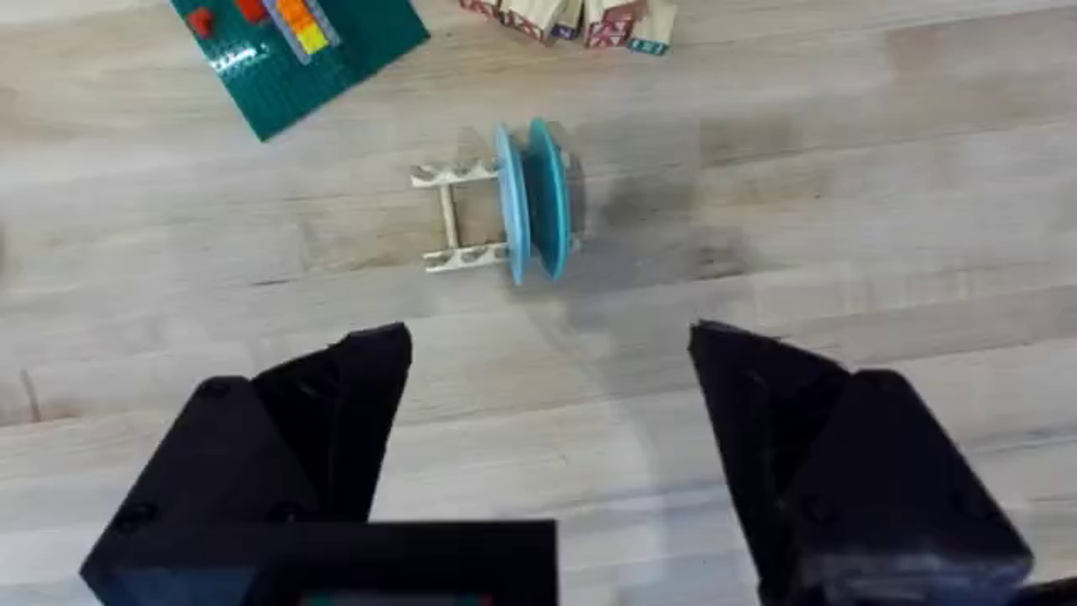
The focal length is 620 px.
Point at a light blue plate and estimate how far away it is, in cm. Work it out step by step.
Location: (510, 169)
Endpoints: (506, 129), (521, 280)
Size in pixels = √((521 - 506)² + (280 - 129)²) = 152 px
Actual size ≈ 10.1 cm
Depth = focal length × actual size / size in pixels = 620 × 10.1 / 152 = 41.2 cm
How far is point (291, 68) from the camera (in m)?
0.486
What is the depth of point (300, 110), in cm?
49.0
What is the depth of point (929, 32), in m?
0.496
